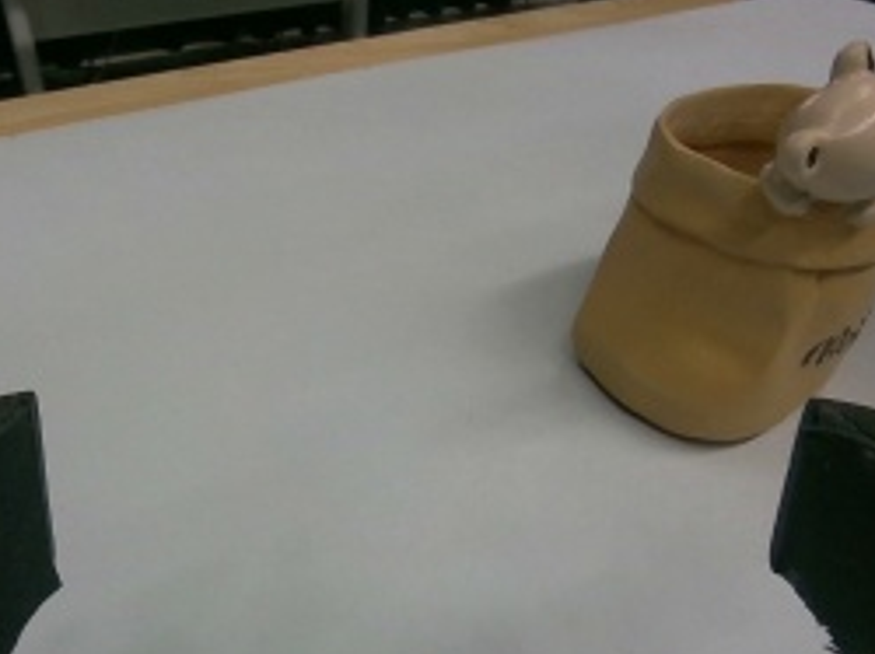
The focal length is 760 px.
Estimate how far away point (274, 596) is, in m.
0.184
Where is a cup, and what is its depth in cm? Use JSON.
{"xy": [733, 306], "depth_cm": 19.4}
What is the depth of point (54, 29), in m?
1.612
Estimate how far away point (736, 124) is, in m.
0.228
